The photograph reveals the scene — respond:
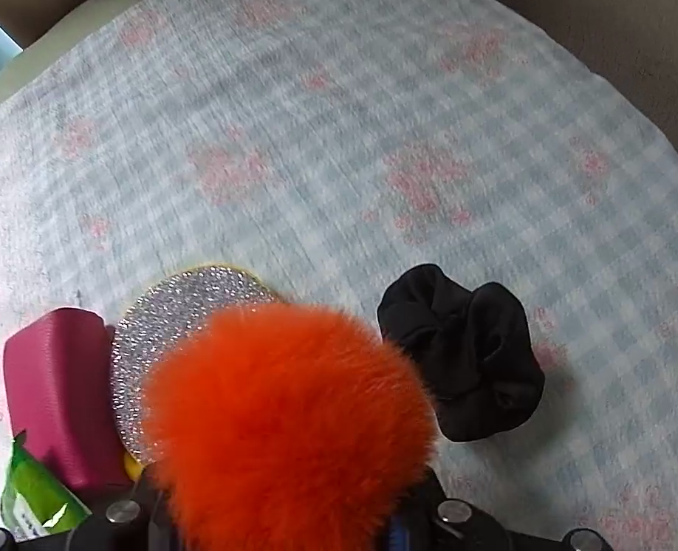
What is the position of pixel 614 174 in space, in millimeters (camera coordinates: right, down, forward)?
(144, -54, 201)

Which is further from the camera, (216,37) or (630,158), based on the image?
(216,37)

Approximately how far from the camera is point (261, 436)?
0.259 ft

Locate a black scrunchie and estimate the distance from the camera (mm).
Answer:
(464, 350), 152 mm

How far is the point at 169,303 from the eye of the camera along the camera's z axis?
0.216 meters

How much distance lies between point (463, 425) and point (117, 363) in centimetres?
17.1

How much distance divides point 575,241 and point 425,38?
0.520 feet

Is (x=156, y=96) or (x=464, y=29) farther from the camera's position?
(x=156, y=96)

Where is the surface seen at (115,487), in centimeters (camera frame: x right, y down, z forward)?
(-10.7, 10.3, 18.4)

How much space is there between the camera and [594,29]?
37.0 cm

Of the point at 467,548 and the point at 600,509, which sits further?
the point at 600,509

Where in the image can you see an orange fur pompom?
(291, 457)

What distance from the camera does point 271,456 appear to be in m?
0.077

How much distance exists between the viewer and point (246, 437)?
0.258 ft

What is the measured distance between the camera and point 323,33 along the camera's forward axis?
0.282 meters

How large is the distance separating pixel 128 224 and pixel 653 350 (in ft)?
0.985

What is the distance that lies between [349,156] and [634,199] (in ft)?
0.508

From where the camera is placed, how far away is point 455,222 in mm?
216

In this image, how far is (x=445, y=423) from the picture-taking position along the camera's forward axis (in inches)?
6.11
